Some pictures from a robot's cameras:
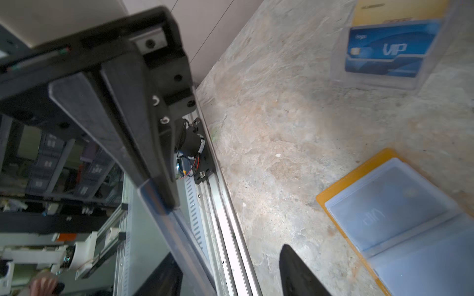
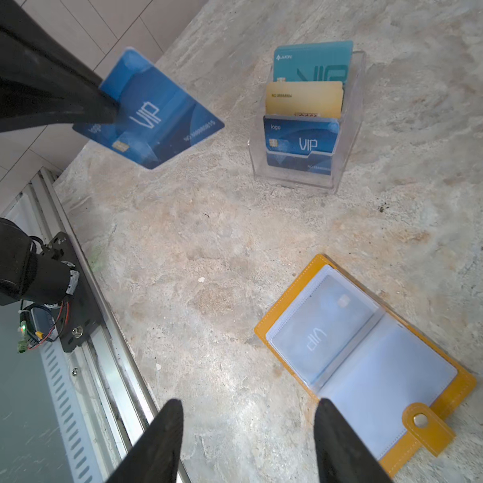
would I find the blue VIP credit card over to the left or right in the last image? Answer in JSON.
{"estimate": "left"}
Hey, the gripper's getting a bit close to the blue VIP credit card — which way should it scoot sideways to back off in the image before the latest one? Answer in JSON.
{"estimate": "left"}
